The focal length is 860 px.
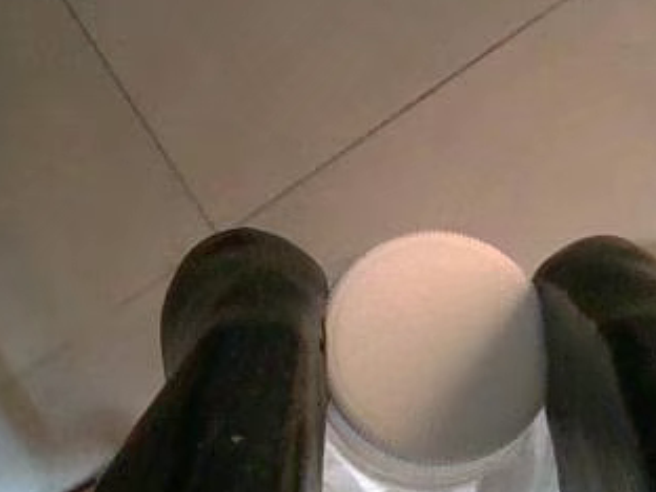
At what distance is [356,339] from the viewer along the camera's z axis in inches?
3.64

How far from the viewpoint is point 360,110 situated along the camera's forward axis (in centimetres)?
62.5

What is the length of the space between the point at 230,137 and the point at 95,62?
0.131 metres

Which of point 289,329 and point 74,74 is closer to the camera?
point 289,329

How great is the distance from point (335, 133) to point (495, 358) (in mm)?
547

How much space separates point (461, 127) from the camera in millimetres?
605

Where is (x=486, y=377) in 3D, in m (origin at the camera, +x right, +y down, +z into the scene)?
(0.017, 0.014, 0.093)

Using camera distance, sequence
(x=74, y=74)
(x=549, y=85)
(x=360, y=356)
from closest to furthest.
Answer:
(x=360, y=356), (x=549, y=85), (x=74, y=74)

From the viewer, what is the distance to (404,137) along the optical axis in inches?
24.32

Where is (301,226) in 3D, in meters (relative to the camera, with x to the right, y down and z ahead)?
(-0.019, -0.015, 0.646)

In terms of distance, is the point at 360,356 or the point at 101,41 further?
the point at 101,41

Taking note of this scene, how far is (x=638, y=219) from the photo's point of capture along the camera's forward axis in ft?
1.900

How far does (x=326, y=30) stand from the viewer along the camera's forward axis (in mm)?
627

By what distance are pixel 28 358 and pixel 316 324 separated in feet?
2.313

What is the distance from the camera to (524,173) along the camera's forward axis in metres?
0.596

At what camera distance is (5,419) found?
2.462 ft

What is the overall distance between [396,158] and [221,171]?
0.451 feet

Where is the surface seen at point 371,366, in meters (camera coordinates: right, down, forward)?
(0.005, 0.013, 0.092)

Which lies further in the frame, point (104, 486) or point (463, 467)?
point (463, 467)

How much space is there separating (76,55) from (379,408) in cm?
66.0

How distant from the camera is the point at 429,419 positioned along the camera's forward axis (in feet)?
0.297

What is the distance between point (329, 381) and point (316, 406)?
0.044ft

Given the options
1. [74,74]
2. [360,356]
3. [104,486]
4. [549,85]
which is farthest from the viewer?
[74,74]
